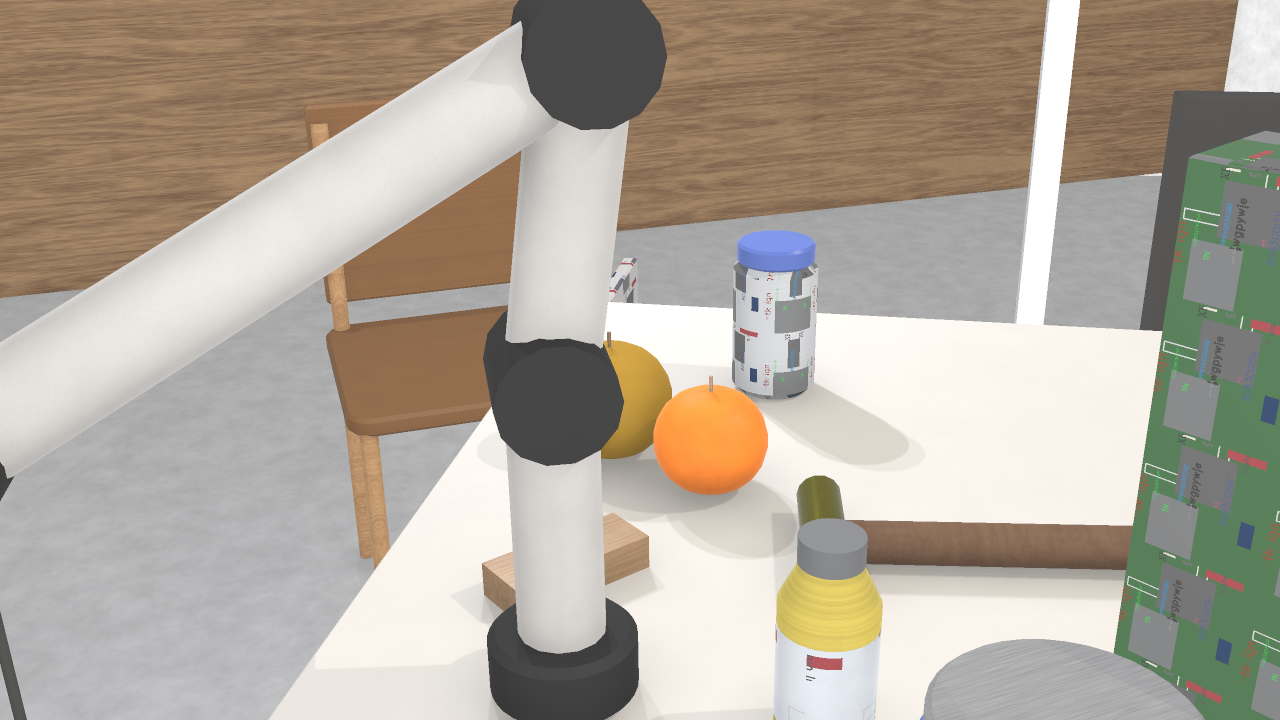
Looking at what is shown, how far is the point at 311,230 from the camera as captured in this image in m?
0.473

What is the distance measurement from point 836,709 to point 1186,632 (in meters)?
0.150

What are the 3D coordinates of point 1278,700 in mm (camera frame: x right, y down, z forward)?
(234, 125, 471)

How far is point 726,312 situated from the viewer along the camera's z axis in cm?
111.3

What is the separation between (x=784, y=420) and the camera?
911 mm

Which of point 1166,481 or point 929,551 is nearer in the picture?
point 1166,481

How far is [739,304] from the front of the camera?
926 millimetres

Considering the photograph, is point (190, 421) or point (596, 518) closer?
point (596, 518)

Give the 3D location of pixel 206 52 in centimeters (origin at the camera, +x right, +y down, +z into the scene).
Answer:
(-125.7, -89.2, 372.3)

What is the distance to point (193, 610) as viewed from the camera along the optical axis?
2.262 m

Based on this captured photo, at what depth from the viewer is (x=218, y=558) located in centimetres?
242.2

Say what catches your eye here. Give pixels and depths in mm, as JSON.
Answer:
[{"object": "jar", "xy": [774, 314], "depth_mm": 912}]

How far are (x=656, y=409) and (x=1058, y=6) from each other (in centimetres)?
244.3

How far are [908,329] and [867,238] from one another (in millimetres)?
3197

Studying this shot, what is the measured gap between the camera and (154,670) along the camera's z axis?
82.77 inches

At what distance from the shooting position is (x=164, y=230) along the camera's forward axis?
12.697 feet

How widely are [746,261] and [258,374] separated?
254.7 cm

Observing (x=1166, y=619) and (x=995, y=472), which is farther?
(x=995, y=472)
